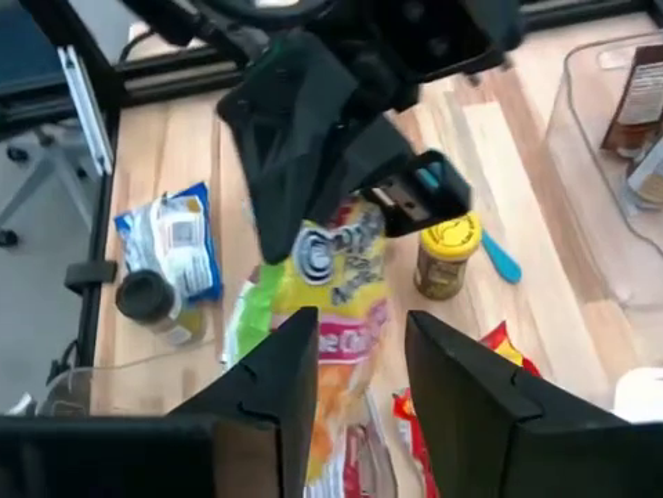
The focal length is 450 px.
1. If I'm looking through this camera, how far away is point [148, 238]? Roughly is fine. Reply in plain English.
From the lens, point [148, 238] is about 46 centimeters away.
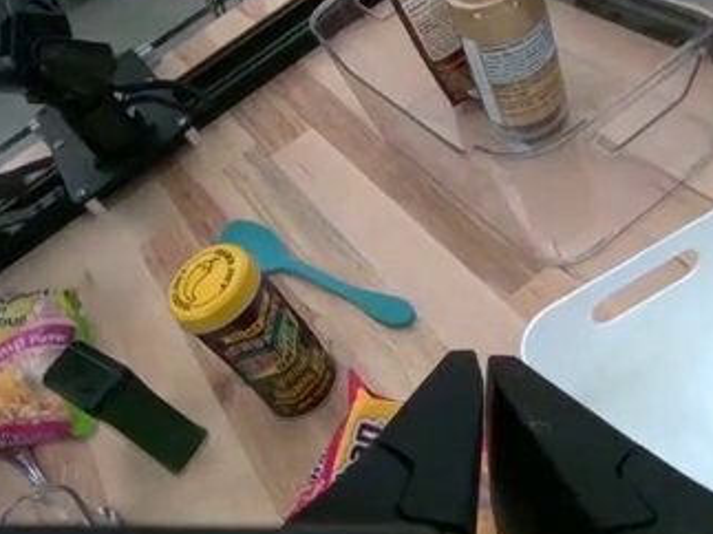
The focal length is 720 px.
2. If I'm looking through this camera, how far away is point [155, 71]? Roughly is fine. Reply in plain English.
From the lens, point [155, 71] is about 78 centimeters away.
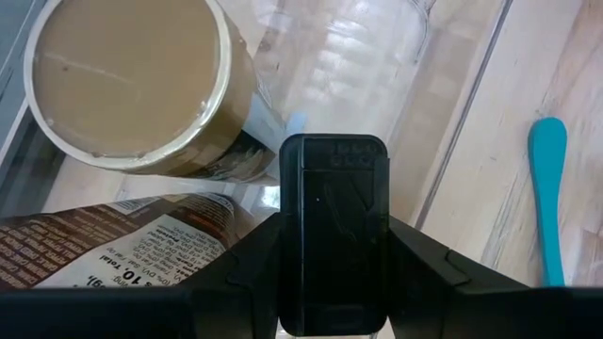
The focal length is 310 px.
3. If I'm looking through this camera, how far away is point [120, 43]? Roughly is fine. Reply in plain English.
From the lens, point [120, 43] is about 8 centimeters away.
